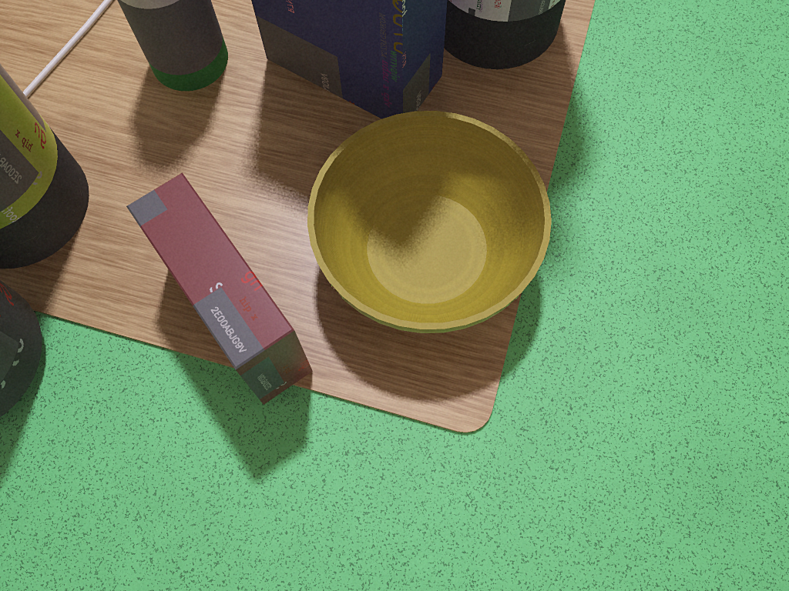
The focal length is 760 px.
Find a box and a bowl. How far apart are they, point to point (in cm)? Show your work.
Box: pixel (222, 288), depth ~ 32.0 cm
Bowl: pixel (429, 221), depth ~ 39.8 cm
Offset in the image plane ~ 9.8 cm
Depth offset = 39.8 - 32.0 = 7.8 cm
Total distance = sqrt(offset in the image plane**2 + depth offset**2) = sqrt(9.8**2 + 7.8**2) = 12.5 cm
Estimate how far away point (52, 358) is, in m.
0.38
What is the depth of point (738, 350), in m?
0.38
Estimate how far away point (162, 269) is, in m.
0.40
